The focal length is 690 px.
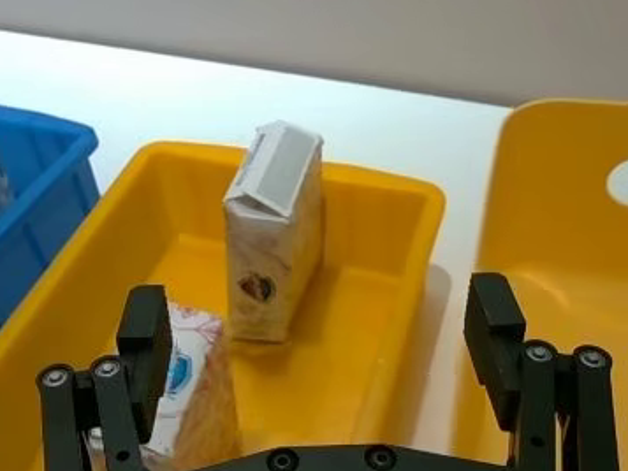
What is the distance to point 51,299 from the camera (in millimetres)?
340

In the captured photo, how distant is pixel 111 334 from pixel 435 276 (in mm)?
195

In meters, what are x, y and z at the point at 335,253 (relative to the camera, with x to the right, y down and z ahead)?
(0.012, 0.011, 0.416)

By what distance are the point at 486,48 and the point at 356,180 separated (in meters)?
0.21

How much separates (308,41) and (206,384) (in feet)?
1.24

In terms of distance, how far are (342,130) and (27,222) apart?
25.0cm

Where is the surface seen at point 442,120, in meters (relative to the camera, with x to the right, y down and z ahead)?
(0.099, -0.090, 0.540)

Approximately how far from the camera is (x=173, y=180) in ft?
1.38

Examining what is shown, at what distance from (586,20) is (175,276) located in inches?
12.82

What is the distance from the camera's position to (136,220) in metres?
0.40

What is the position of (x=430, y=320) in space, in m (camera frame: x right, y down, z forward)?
(0.067, 0.049, 0.402)

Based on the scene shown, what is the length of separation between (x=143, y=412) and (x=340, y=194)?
0.787 ft

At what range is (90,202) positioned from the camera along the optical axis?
0.44 metres

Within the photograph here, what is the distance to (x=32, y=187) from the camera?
15.25 inches

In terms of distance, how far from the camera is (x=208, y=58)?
0.62 meters

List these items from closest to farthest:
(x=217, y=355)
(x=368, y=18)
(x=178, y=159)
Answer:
(x=217, y=355), (x=178, y=159), (x=368, y=18)

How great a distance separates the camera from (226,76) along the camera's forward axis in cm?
59.4

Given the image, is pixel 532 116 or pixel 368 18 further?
pixel 368 18

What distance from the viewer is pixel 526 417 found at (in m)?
0.15

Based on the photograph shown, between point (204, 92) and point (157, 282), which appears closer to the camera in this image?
point (157, 282)

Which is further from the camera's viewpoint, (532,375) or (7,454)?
(7,454)

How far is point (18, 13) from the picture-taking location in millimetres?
659

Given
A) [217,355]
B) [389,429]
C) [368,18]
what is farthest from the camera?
[368,18]
